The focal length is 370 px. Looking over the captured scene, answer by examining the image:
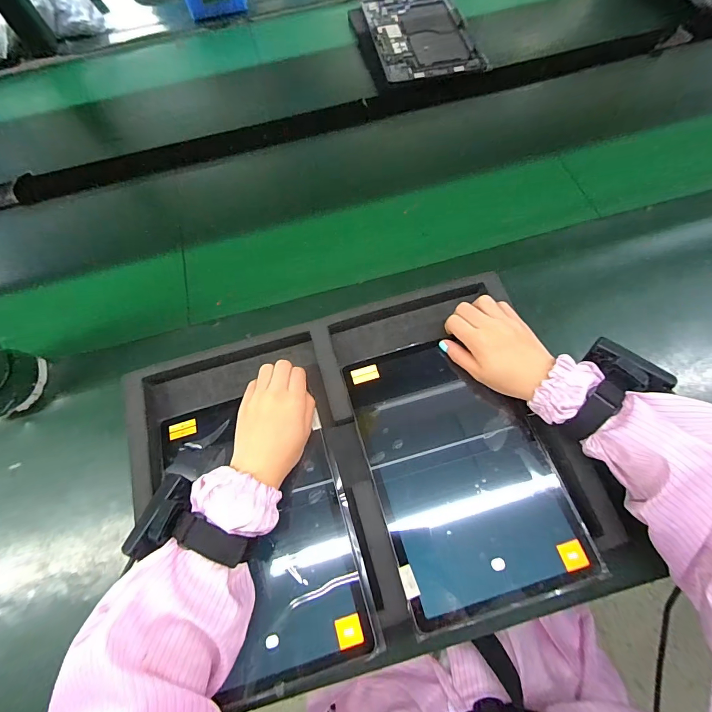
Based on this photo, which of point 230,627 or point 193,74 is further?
point 193,74

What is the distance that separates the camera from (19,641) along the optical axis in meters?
0.351

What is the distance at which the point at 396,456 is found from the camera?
0.364 meters

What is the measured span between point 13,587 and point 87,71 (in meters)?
0.927

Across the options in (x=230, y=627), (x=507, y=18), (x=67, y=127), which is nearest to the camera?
(x=230, y=627)

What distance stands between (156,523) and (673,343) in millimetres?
572

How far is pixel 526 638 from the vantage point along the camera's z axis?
39.7cm

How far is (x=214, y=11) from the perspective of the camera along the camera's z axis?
70.3 cm

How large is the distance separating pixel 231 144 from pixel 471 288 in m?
0.544

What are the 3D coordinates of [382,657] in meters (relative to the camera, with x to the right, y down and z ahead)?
(0.021, 0.245, 0.297)

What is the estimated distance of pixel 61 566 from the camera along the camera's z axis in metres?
0.369

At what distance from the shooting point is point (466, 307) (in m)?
0.395

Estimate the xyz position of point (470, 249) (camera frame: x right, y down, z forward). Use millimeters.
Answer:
(152, -142, 487)

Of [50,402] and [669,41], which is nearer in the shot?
[50,402]

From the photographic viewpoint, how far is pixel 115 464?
0.412m

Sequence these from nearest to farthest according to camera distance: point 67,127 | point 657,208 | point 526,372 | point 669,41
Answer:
point 526,372, point 657,208, point 669,41, point 67,127

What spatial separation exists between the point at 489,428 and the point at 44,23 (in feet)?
3.361

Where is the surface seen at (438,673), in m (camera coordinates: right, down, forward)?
(0.086, 0.330, 0.382)

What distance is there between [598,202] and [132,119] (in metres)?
0.939

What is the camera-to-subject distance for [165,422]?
392 millimetres

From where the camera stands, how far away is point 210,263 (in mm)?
519

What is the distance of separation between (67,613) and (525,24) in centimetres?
144.1
